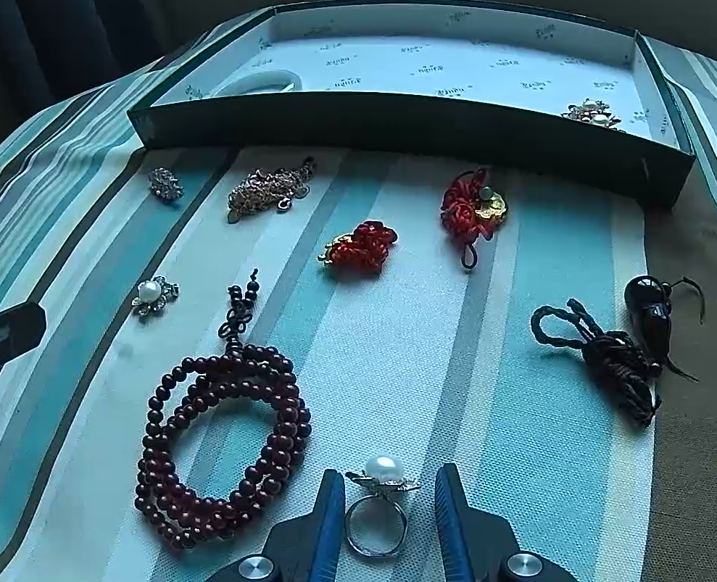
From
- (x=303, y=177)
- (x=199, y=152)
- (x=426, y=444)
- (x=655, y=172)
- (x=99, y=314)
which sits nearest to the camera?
(x=426, y=444)

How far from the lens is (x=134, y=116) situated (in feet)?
0.848

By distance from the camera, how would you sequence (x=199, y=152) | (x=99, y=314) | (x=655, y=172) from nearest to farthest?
(x=655, y=172) → (x=99, y=314) → (x=199, y=152)

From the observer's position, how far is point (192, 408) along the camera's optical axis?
0.142 m

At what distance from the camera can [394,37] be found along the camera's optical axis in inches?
13.74

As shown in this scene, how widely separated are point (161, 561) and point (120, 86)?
1.613 ft

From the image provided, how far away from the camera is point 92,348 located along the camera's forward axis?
0.584 feet

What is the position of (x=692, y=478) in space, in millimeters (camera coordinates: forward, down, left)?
(104, 56, -109)

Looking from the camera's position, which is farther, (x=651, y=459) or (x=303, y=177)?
(x=303, y=177)

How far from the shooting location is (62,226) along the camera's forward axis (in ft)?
0.831

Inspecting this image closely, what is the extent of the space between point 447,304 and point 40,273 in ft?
0.791

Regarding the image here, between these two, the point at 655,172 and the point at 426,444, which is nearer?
the point at 426,444

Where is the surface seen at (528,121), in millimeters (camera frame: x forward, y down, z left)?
(182, -80, -75)

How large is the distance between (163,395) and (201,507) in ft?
0.139

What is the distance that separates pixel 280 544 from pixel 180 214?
0.629ft

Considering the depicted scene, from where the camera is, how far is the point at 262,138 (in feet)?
0.810

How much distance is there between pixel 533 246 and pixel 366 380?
0.090 m

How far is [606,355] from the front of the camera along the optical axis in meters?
0.129

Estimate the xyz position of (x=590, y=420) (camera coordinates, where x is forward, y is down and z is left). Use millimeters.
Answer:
(125, 40, -75)

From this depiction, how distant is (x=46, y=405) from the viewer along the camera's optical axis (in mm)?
163

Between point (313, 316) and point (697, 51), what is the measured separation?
0.720 m

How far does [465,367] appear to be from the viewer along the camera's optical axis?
0.473 feet

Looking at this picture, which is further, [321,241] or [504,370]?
[321,241]
